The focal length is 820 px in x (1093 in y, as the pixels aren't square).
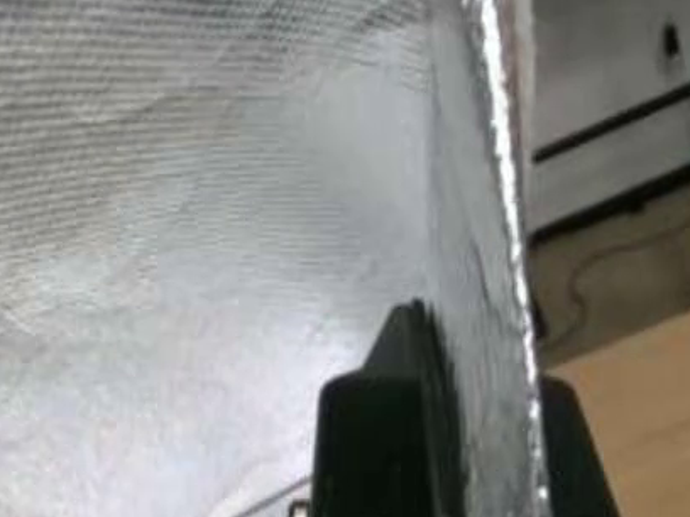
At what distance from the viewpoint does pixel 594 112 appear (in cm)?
274.9

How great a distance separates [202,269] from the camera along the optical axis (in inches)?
7.01

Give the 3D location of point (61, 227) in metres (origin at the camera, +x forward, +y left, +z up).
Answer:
(0.166, 0.057, 0.004)

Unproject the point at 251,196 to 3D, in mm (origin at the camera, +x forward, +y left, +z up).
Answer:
(174, 19, 9)

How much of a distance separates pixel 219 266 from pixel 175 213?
13mm

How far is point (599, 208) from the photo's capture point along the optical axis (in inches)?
112.21

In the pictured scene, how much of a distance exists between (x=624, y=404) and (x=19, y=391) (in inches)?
23.39

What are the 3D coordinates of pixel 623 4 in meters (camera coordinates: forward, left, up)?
(2.655, -0.898, 0.611)

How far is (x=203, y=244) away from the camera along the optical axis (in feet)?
0.58

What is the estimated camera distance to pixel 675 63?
2696 mm

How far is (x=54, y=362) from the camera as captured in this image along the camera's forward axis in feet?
0.58

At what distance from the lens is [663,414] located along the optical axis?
2.113 ft

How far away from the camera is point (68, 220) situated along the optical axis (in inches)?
6.55

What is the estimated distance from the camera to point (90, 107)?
6.27 inches
